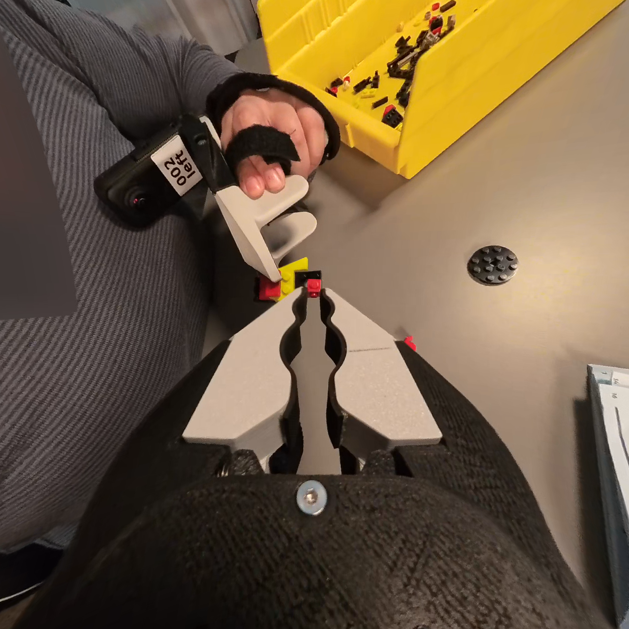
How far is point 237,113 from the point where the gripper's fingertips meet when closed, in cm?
13.5

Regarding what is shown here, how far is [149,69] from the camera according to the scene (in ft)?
0.92

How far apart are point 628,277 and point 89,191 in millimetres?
386

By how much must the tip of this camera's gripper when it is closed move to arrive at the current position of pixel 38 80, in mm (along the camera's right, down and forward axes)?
(-198, -155, 36)

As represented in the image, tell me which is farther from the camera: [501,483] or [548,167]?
[548,167]

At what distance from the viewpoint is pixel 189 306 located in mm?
250

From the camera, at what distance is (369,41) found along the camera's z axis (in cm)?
32.0

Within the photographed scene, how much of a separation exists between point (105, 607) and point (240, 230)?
150 millimetres

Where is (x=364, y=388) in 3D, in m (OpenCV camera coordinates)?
(0.015, 0.022, 0.077)

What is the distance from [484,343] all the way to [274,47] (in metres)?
0.35

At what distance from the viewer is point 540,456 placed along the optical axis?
159 mm

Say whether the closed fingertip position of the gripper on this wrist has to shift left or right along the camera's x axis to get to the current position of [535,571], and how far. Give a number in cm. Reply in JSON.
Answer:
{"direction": "right", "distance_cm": 3.6}

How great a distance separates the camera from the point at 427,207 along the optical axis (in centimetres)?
23.9

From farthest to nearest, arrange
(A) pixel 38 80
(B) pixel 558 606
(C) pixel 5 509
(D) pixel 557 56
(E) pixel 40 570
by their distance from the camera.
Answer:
(E) pixel 40 570
(D) pixel 557 56
(A) pixel 38 80
(C) pixel 5 509
(B) pixel 558 606

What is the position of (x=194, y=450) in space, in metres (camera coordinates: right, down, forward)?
(-0.028, 0.032, 0.062)

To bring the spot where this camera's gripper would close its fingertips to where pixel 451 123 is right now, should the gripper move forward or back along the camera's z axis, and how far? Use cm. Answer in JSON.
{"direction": "forward", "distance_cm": 7.1}

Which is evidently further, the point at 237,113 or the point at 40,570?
the point at 40,570

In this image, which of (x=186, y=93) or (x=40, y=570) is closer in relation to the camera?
(x=186, y=93)

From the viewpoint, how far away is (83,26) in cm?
22.9

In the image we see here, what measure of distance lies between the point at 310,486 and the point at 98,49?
1.258 ft

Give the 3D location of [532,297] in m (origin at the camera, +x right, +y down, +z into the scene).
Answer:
(0.156, -0.012, 0.189)

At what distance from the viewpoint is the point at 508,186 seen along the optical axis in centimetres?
22.2

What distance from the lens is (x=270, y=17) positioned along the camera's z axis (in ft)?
0.85

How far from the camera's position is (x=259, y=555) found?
4.3 cm

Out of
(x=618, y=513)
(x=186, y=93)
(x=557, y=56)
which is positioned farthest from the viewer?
(x=186, y=93)

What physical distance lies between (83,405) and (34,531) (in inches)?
4.27

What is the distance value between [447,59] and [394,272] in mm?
140
